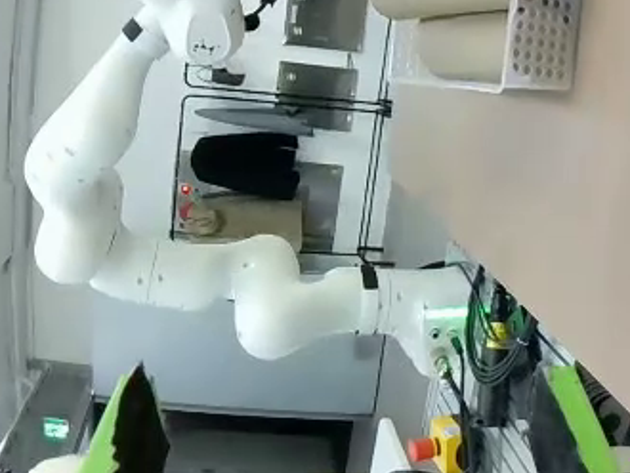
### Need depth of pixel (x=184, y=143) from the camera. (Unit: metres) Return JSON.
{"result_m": 4.174}

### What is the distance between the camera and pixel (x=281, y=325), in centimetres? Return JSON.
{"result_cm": 101.5}

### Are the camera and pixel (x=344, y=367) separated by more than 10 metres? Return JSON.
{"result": false}

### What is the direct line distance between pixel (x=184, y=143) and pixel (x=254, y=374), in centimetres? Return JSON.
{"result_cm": 149.5}

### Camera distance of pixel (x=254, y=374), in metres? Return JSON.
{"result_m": 4.264}

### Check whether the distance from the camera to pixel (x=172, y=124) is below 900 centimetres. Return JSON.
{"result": true}

